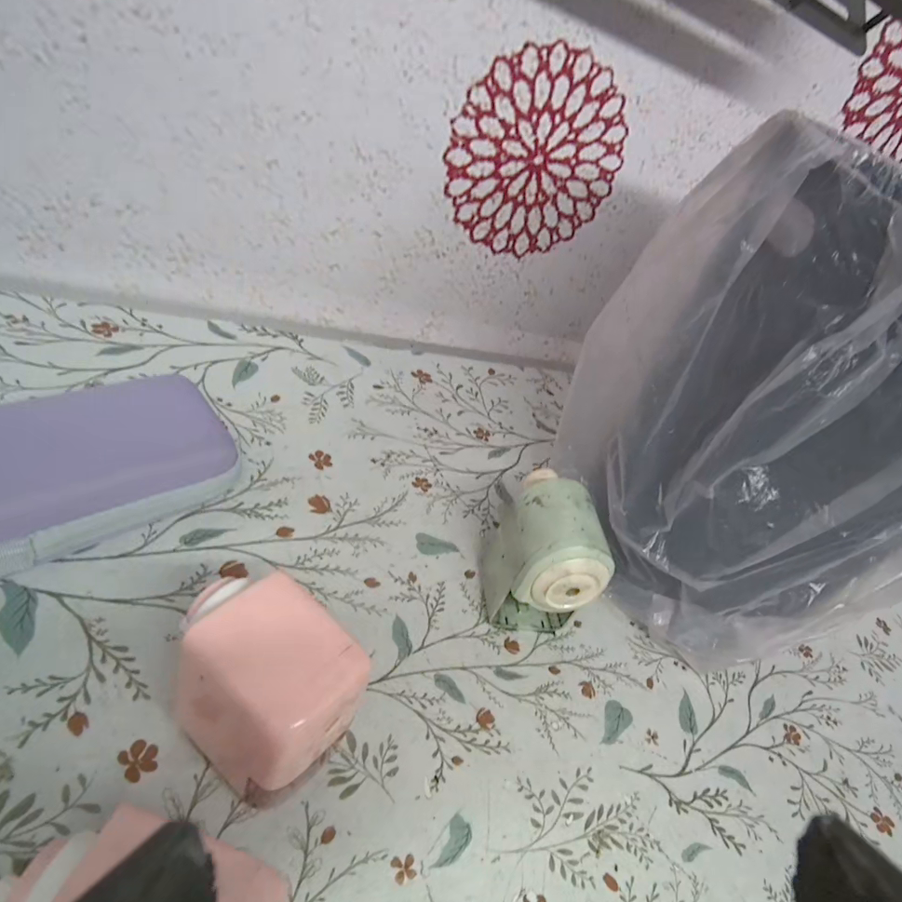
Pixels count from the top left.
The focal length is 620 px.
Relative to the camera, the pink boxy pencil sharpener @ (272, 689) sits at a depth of 240 mm.
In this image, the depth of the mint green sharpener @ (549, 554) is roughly 355 mm.
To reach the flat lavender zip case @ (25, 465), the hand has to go left.
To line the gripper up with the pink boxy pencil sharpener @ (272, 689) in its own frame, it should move 95 mm left and 83 mm down.
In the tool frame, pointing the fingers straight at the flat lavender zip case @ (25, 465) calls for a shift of 232 mm left and 33 mm down.
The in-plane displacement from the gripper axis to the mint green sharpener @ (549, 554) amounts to 17 mm right and 100 mm down.
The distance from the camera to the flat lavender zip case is 294 mm.
